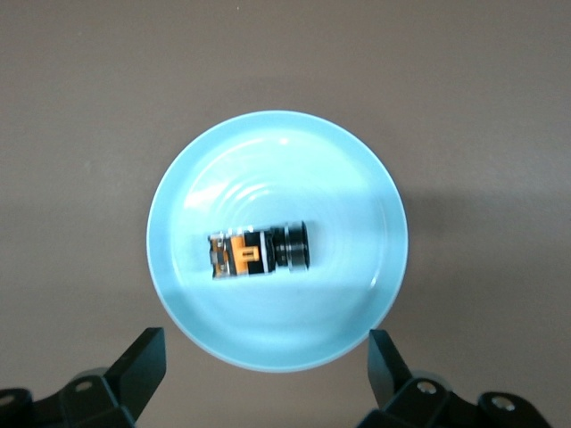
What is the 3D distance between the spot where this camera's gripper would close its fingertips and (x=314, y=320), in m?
0.102

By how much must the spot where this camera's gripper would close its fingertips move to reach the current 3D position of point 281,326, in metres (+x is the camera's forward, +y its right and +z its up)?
(0.097, 0.005, -0.020)

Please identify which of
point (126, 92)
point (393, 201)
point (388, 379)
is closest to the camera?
point (388, 379)

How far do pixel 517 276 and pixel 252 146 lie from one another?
222 mm

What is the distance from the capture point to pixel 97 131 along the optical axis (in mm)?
265

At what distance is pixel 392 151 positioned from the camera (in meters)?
0.258

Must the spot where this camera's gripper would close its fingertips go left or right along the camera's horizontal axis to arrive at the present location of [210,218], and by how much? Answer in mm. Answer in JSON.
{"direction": "left", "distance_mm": 48}

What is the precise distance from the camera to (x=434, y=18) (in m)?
0.252

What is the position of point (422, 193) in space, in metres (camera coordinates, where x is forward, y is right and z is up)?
(0.258, 0.100, 0.019)

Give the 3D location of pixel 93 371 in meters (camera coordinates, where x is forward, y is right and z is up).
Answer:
(0.272, -0.155, -0.122)

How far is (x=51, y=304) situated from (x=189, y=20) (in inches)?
9.69

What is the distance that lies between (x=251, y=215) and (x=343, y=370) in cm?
13.9

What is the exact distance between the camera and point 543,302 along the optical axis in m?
0.258

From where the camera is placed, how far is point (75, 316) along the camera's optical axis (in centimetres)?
27.1

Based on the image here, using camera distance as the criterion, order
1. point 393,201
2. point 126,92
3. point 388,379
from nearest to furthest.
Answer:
point 388,379 → point 393,201 → point 126,92

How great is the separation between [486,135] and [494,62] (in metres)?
0.054

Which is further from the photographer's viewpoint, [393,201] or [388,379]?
[393,201]

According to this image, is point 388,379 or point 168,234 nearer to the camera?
point 388,379

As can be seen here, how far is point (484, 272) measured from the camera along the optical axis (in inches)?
10.19

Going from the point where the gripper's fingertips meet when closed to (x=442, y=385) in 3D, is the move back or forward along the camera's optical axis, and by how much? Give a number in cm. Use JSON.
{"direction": "back", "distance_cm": 5.8}

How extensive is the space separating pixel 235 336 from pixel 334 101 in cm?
19.1

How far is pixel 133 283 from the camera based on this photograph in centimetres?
26.9

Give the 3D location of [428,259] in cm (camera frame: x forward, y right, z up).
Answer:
(26.0, 10.6, -3.1)

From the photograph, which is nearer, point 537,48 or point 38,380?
point 537,48

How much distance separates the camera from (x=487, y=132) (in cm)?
25.4

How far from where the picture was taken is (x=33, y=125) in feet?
0.873

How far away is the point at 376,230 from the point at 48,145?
0.259m
